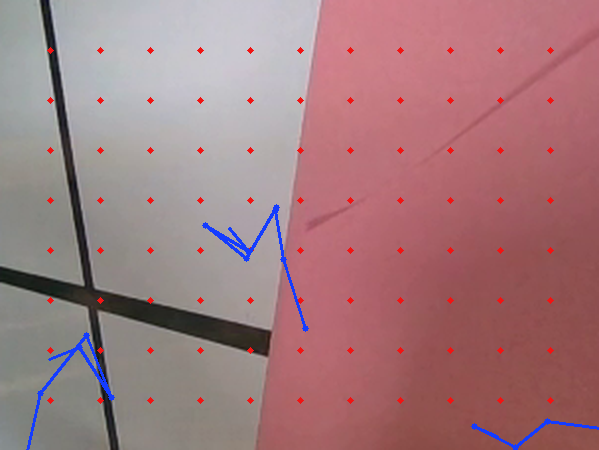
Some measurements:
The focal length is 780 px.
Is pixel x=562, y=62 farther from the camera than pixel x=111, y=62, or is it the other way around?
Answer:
Looks like pixel x=111, y=62.
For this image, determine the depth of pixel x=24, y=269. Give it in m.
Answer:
The camera is 0.172 m from pixel x=24, y=269.
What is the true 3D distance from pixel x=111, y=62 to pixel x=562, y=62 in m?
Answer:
Looks like 0.081 m.
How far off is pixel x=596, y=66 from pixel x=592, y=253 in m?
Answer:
The distance is about 0.016 m.
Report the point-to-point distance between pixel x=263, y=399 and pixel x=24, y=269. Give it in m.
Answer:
Roughly 0.083 m in a straight line.
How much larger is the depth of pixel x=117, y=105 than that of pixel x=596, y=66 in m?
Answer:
The gap is 0.064 m.
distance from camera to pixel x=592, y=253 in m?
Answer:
0.067 m from the camera.
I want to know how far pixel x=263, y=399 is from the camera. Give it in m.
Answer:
I'd say 0.111 m.
